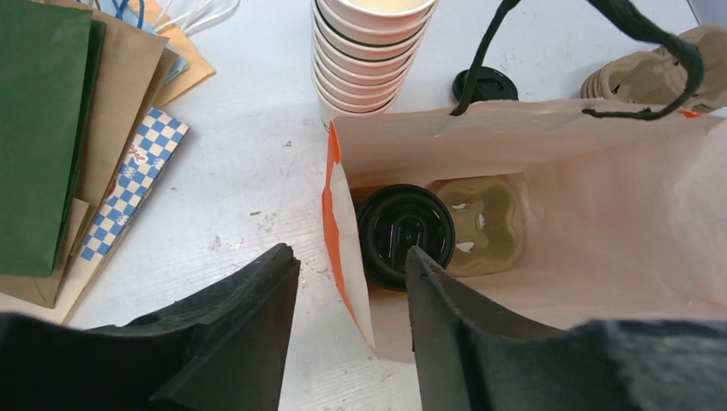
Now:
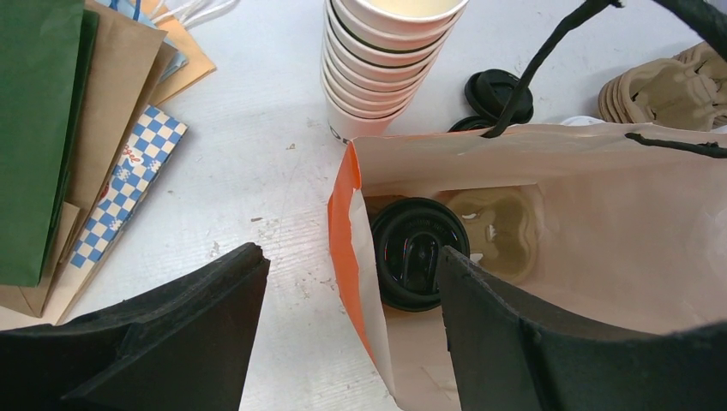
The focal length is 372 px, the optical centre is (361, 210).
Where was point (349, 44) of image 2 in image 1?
[334, 40]
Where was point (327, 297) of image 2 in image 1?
[324, 286]
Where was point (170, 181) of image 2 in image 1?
[173, 178]
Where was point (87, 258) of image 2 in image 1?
[95, 251]
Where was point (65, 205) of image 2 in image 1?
[75, 200]
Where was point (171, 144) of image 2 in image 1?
[173, 143]
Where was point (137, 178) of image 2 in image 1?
[142, 175]
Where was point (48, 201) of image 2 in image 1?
[60, 197]
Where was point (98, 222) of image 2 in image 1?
[106, 217]
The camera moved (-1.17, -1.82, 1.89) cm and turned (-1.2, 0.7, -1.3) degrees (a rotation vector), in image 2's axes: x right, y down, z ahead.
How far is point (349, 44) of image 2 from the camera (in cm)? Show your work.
Same point in image 1: (334, 40)
Lens distortion: small
Without the rotation = (334, 40) rotated by (1.2, -0.7, 1.3) degrees = (333, 30)
Disparity in x = 333 - 349 = -16 px
Pixels from centre = 333 - 361 = -28 px
Depth = (focal length × move right - pixels from centre × move ahead) / disparity = (372 × (-1.17) - (-28) × 1.89) / (-16) = (-435.24 - (-52.92)) / (-16) = -382.32 / (-16) = 23.9 cm
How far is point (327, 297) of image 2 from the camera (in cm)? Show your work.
Same point in image 1: (324, 286)
Lens distortion: small
Without the rotation = (324, 286) rotated by (1.2, -0.7, 1.3) degrees = (318, 277)
Disparity in y = 277 - 297 = -20 px
Pixels from centre = 277 - 210 = 67 px
Depth = (focal length × move down - pixels from centre × move ahead) / disparity = (372 × (-1.82) - 67 × 1.89) / (-20) = (-677.04 - 126.63) / (-20) = -803.67 / (-20) = 40.2 cm
